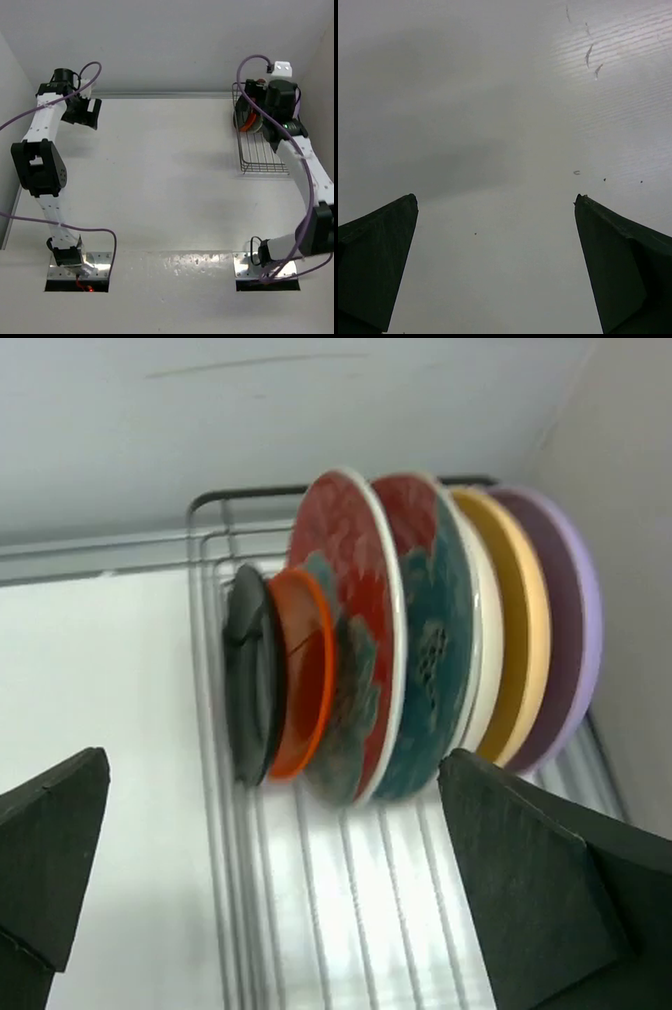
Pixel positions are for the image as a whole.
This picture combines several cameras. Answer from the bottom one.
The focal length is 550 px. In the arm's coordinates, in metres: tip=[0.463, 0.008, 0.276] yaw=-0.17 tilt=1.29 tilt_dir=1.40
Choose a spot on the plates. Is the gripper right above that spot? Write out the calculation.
Plates: at (387, 639)
Spot straight below the gripper: (276, 874)
Error right in the image ≈ 0.058 m
Error up in the image ≈ 0.098 m
Image right, in the arm's axes = (cos(yaw), sin(yaw)) = (cos(-0.17), sin(-0.17)) = (0.986, -0.169)
Image up, in the arm's axes = (-sin(yaw), cos(yaw)) = (0.169, 0.986)
Move = error right * image right + error up * image up = 0.058 * (0.986, -0.169) + 0.098 * (0.169, 0.986) = (0.074, 0.087) m
New position = tip + move = (0.463, 0.008) + (0.074, 0.087) = (0.537, 0.095) m
Distance to move = sqrt(0.074^2 + 0.087^2) = 0.114 m
Lined up (within 0.02 m)? 0.114 >= 0.02, so no
